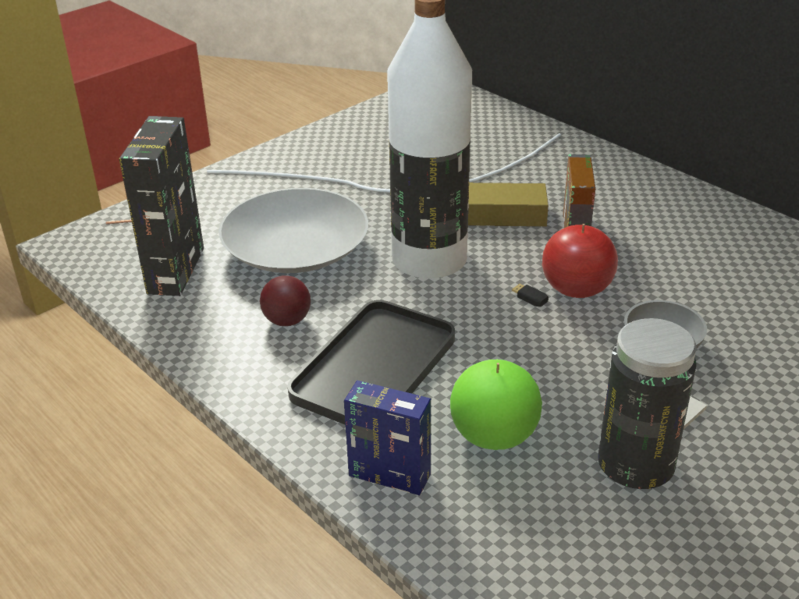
Tell me the distance from the camera to the bowl seen at column 293, row 229. No need to be exact.
=> ~125 centimetres
How far are the box seen at column 579, row 191 and the surface at column 187, row 210 from each other? No need to be exact.
=> ~44 centimetres
Which is closer: the surface at column 247, row 75, the box seen at column 579, row 191?
=> The box seen at column 579, row 191
Is the block seen at column 507, row 204 less than 62 centimetres away from where the picture was taken?
=> No
Checking: how far is the bowl seen at column 293, row 229 from the block seen at column 507, row 204? No need to be exact.
=> ~26 centimetres
How do the surface at column 395, row 421 and the surface at column 700, row 387 compare, which is closer to the camera?
=> The surface at column 395, row 421
